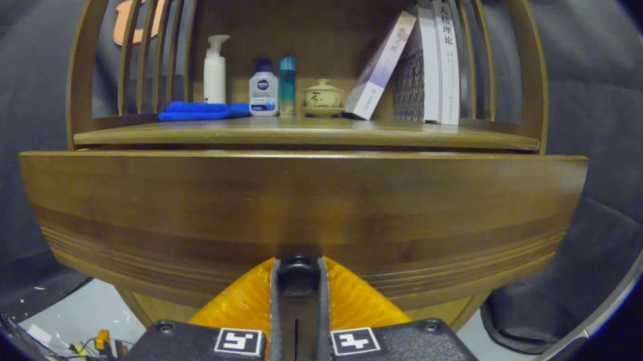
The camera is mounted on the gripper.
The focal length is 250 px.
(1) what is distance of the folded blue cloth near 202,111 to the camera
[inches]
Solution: about 14.9 inches
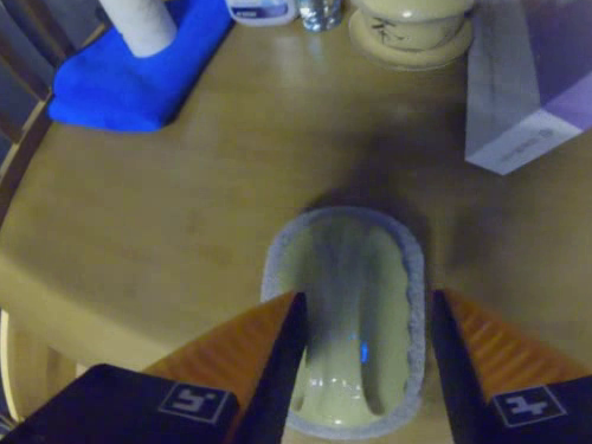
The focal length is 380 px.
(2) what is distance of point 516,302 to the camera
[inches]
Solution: about 6.5 inches
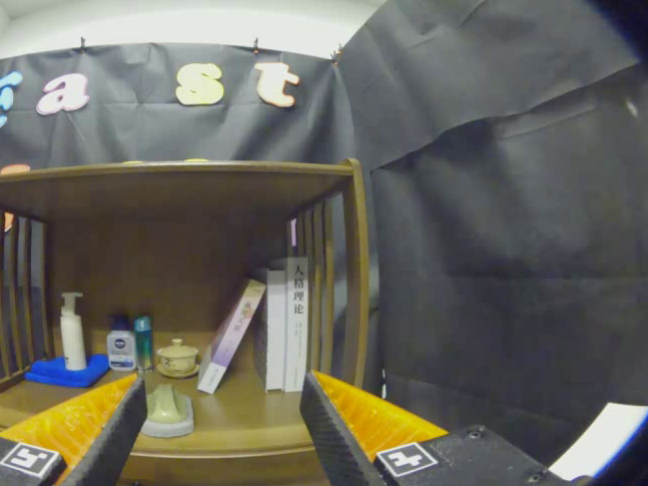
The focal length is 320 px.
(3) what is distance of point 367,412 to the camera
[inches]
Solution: about 4.4 inches
